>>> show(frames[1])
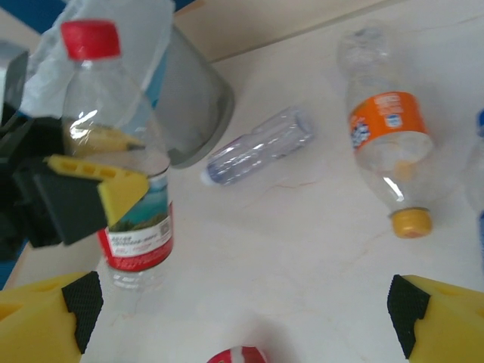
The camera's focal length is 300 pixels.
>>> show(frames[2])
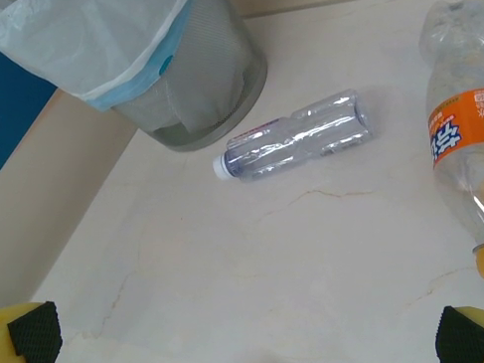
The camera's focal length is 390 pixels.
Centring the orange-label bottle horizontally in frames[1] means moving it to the left.
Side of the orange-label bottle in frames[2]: right.
